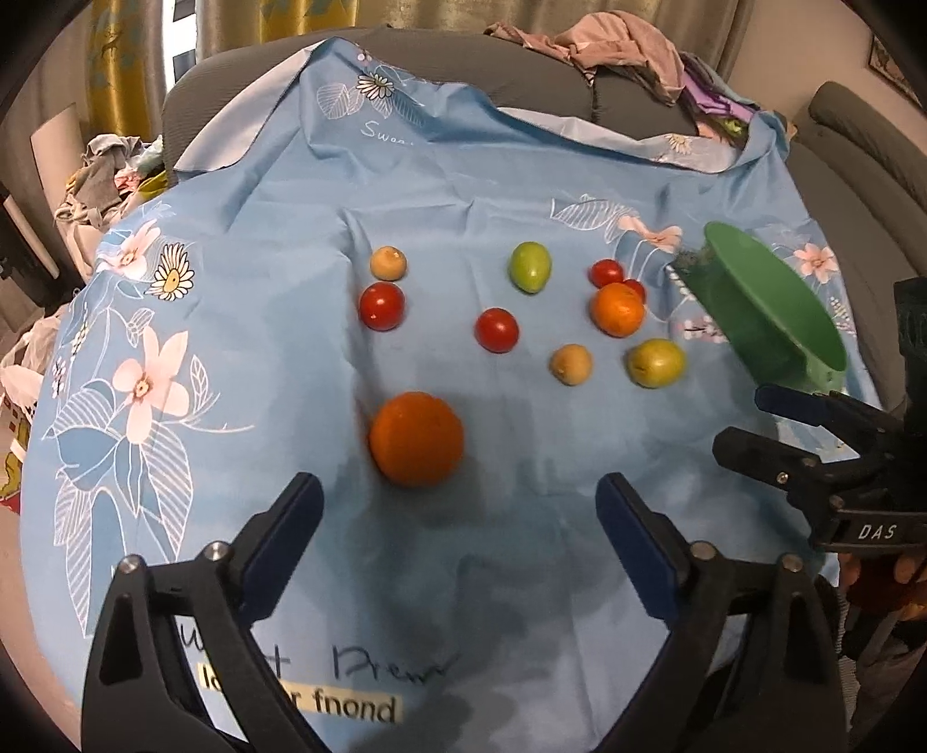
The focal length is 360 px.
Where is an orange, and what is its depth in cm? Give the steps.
Pixel: (416, 435)
Endpoints: (390, 400), (443, 480)
Apparent size = sqrt((443 - 390)^2 + (480 - 400)^2) = 96 px
Actual size: about 4.4 cm
Depth = focal length * actual size / apparent size = 360 * 4.4 / 96 = 16.5 cm
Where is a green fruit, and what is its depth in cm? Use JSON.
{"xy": [529, 265], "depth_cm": 25.6}
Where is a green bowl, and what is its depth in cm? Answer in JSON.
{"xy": [754, 299], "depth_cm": 19.5}
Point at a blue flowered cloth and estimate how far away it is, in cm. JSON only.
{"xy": [471, 613], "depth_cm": 11.7}
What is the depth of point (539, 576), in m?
0.126
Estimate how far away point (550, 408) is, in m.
0.213
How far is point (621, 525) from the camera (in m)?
0.087
